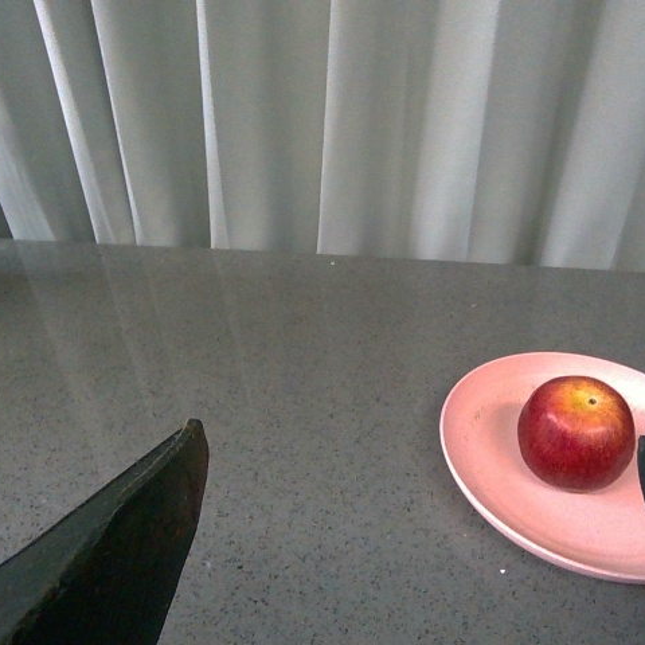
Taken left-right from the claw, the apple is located 5.2 in to the right.
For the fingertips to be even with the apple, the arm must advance 7.8 in.
